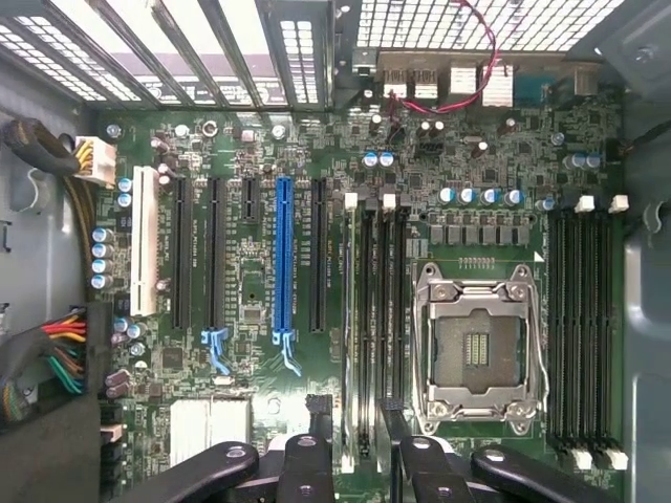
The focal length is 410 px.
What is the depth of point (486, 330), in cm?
24.9
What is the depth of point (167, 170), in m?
0.241
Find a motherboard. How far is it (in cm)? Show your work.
Location: (354, 259)
Opposite edges: (114, 308), (621, 292)
Apparent span = √((621 − 114)² + (308 − 292)²) = 507 px
Real span ≈ 31.0 cm
Distance = focal length × real span ÷ apparent span = 410 × 31.0 ÷ 507 = 25.1 cm
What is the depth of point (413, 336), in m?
0.248
